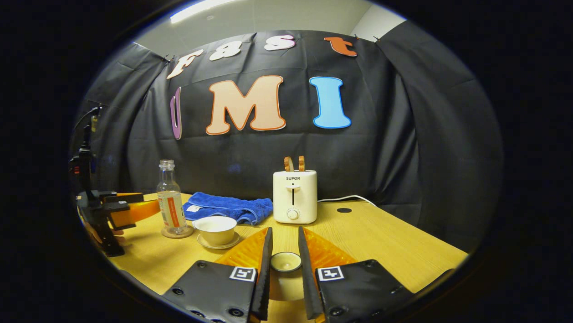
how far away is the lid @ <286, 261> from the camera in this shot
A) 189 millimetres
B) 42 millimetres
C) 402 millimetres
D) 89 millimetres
D
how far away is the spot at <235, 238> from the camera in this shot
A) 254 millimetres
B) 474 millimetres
A
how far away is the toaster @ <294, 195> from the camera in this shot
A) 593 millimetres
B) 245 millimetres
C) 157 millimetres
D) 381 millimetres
D
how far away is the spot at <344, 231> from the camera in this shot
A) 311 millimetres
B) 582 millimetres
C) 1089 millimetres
A
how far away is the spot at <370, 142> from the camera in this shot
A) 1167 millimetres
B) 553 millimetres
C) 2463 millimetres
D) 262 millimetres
B
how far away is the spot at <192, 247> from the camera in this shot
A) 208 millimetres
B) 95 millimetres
A
